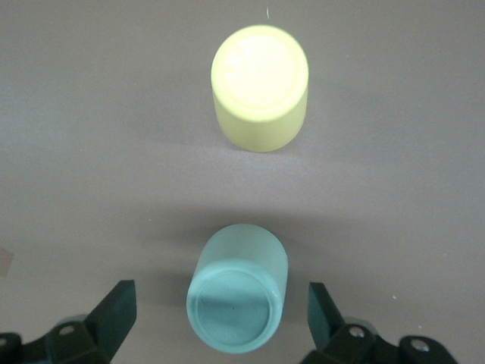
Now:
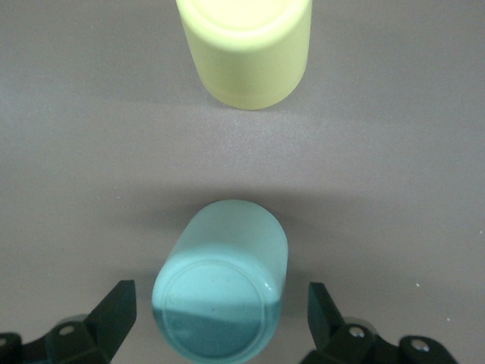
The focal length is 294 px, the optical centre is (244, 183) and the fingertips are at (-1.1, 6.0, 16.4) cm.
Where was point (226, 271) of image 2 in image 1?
[243, 280]
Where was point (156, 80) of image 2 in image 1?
[184, 126]
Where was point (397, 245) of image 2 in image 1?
[378, 263]
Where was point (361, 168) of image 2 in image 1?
[347, 200]
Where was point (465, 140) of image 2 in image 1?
[431, 180]
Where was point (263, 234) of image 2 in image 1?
[269, 252]
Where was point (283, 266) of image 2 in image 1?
[285, 278]
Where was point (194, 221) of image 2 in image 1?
[213, 240]
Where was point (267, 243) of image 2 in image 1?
[273, 259]
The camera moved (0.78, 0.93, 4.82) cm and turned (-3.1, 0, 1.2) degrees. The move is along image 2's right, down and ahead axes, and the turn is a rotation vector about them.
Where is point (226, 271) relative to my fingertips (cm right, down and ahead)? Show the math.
Same point in image 1: (243, 280)
Lens distortion: small
Corrected for the turn = (243, 280) rotated by (3.1, 0, -1.2) degrees = (245, 263)
Shift in x = 245 - 226 = 19 px
Pixels from centre = 245 - 244 = 1 px
Depth = (focal length × move right - pixels from centre × move ahead) / shift = (294 × 0.78 - 1 × 4.82) / 19 = (229.32 - 4.82) / 19 = 224.5 / 19 = 11.8 cm
Right of the camera = (x - centre x) × depth / focal length = (226 - 244) × 11.8 / 294 = -0.7 cm
Down from the camera = (y - centre y) × depth / focal length = (271 - 183) × 11.8 / 294 = 3.5 cm
Offset = (right, down, depth) - fingertips = (-0.7, 3.5, 11.8) - (-1.1, 6.0, 16.4) = (0.4, -2.5, -4.6) cm
Between the fingers? no
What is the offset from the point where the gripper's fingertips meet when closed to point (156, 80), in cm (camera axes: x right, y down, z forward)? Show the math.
Same point in image 1: (184, 126)
Lens distortion: small
Corrected for the turn = (184, 126) rotated by (3.1, 0, -1.2) degrees = (182, 111)
Shift in y = 111 - 80 = 31 px
Pixels from centre = 111 - 183 = -72 px
Depth = (focal length × move down - pixels from centre × move ahead) / shift = (294 × 0.93 - (-72) × 4.82) / 31 = (273.42 - (-347.04)) / 31 = 620.46 / 31 = 20.0 cm
Right of the camera = (x - centre x) × depth / focal length = (156 - 244) × 20.0 / 294 = -6.0 cm
Down from the camera = (y - centre y) × depth / focal length = (80 - 183) × 20.0 / 294 = -7.0 cm
Offset = (right, down, depth) - fingertips = (-6.0, -7.0, 20.0) - (-1.1, 6.0, 16.4) = (-4.9, -13.0, 3.6) cm
Between the fingers? no
